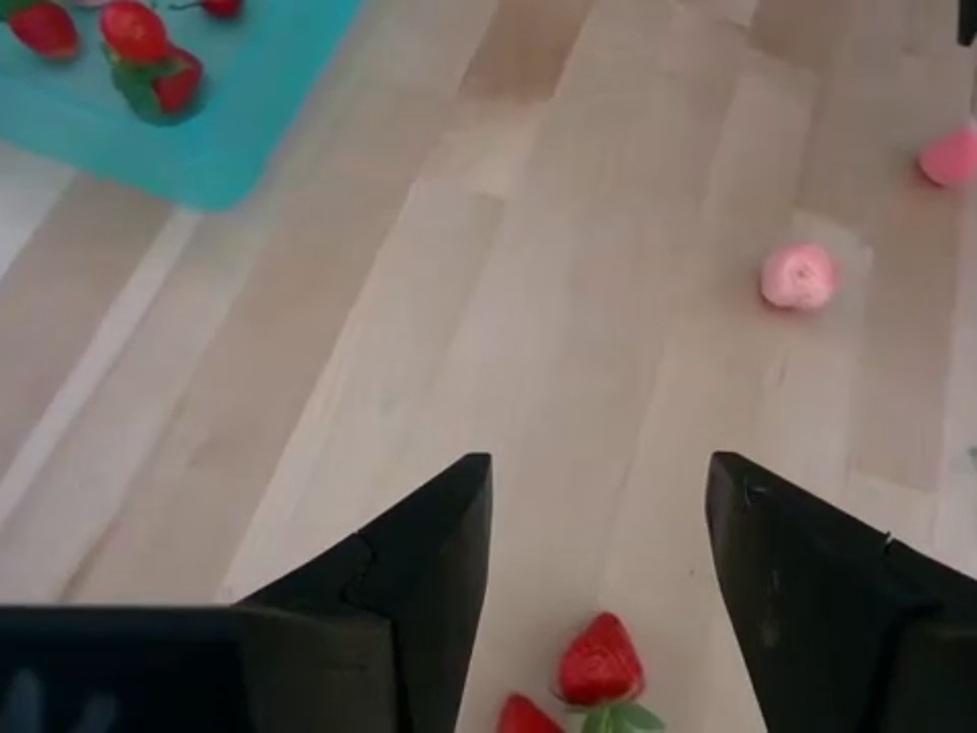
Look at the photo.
(1) Image-frame direction for moving the shallow teal plastic tray at (41, 104) into line with the gripper: left or right?
Solution: right
(2) Hey, if I nudge the gripper 9 centimetres forward, are the fingertips going to end up past the shallow teal plastic tray at (41, 104)? True or false?
Solution: false
(3) Hey, if I want the gripper to keep clear of the shallow teal plastic tray at (41, 104), should it head down or up in the picture?
Solution: down
